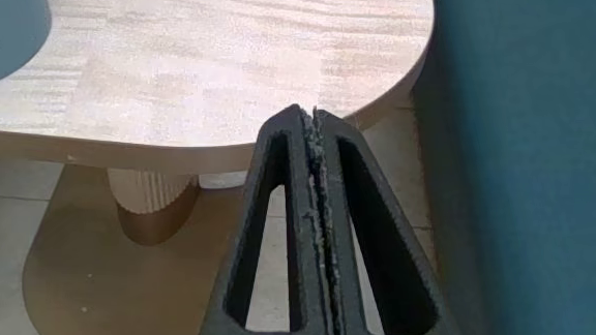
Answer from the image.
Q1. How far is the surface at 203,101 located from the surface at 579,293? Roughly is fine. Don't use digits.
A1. Four hundred sixty-one millimetres

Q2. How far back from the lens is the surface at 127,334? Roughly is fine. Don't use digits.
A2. One thousand twenty millimetres

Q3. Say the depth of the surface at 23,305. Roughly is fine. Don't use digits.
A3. One thousand fifty millimetres

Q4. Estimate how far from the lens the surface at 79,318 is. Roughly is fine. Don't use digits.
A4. One thousand thirty-five millimetres

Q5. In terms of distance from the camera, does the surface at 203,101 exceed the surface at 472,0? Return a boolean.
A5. False

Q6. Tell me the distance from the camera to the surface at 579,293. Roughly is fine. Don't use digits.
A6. Six hundred fifty-four millimetres

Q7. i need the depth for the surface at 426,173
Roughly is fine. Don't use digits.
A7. One thousand twenty-one millimetres

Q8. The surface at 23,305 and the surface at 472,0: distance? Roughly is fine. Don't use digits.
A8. Eight hundred forty-four millimetres

